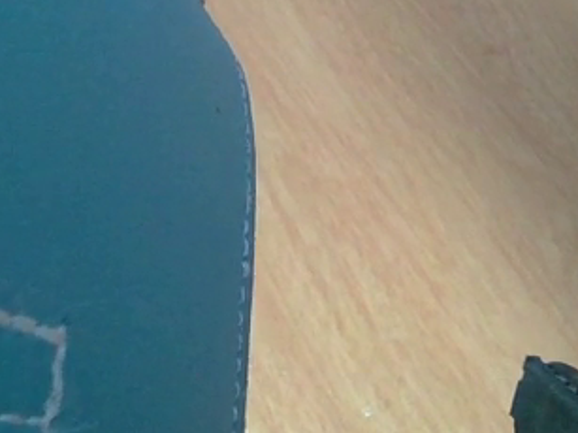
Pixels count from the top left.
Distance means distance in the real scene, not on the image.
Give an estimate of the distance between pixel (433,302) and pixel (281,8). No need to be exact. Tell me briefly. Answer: Best guess: 21 cm.
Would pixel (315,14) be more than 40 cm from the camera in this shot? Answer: yes
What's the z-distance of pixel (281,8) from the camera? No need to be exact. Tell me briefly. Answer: 48 cm from the camera.
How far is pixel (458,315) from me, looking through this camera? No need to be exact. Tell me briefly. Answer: Around 39 cm.
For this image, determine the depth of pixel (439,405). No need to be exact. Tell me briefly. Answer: 37 cm or so.
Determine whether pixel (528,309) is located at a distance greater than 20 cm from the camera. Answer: yes
